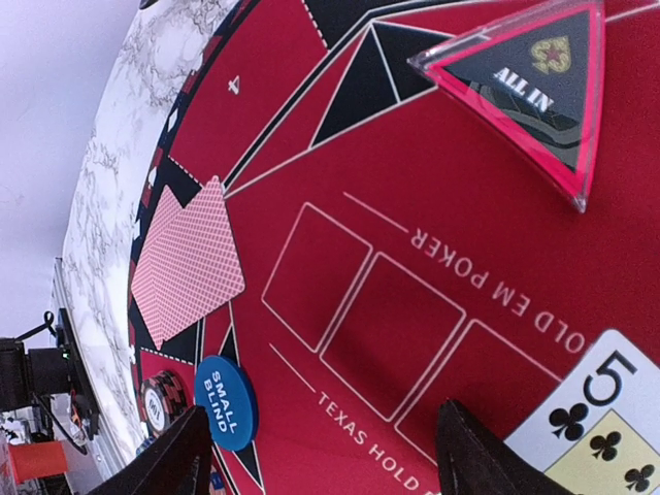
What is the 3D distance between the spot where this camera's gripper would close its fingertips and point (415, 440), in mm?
31

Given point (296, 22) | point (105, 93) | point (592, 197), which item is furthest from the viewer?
point (105, 93)

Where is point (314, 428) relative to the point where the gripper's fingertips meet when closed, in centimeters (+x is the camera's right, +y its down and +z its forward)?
(-0.4, 1.9, 3.1)

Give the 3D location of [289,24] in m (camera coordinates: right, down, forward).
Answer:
(-0.016, -0.109, 0.152)

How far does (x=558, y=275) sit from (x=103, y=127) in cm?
44.9

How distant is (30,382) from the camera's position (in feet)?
1.03

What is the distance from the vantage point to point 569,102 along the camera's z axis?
0.07 m

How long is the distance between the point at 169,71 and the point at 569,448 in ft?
1.05

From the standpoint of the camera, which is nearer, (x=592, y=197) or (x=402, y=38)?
(x=592, y=197)

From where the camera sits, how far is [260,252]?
150mm

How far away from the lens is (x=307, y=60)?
0.464 feet

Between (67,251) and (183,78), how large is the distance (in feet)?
1.18

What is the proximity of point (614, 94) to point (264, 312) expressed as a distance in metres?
0.15

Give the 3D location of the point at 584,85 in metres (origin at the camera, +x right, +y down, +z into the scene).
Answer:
(0.070, -0.042, 0.070)

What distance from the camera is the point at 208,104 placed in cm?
18.9

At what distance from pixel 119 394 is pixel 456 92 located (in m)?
0.33

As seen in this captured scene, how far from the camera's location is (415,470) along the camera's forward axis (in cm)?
9.8

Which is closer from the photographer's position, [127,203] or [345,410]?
[345,410]

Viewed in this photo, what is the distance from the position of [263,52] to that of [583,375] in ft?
0.62

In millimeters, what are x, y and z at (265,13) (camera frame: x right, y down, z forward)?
(-31, -127, 166)

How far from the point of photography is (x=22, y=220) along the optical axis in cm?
43.1

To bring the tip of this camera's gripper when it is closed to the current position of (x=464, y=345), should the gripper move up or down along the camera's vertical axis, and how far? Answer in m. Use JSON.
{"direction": "up", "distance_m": 0.023}

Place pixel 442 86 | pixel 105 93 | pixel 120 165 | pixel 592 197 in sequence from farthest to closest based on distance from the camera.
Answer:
pixel 105 93, pixel 120 165, pixel 442 86, pixel 592 197

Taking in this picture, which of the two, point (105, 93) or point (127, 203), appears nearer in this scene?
point (127, 203)

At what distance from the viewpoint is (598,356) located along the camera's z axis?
69 millimetres

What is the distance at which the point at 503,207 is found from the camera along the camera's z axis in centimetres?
9.0

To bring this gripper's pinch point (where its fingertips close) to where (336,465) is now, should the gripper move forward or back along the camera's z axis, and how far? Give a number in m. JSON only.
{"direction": "forward", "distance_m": 0.023}
